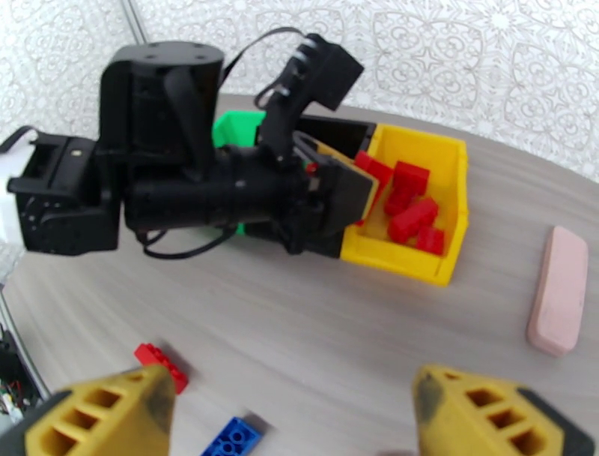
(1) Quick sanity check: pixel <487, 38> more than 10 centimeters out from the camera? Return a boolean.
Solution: true
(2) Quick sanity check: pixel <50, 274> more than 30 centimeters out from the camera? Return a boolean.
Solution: true
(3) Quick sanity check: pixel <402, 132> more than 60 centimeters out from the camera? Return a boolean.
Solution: false
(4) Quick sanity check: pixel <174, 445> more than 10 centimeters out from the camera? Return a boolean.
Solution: true
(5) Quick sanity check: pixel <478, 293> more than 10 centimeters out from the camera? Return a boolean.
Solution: true
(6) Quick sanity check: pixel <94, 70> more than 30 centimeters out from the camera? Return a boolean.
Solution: true
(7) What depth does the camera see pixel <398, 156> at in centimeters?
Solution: Approximately 38.1 centimeters.
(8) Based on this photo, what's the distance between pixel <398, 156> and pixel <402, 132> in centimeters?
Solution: Straight line: 3.5 centimeters.
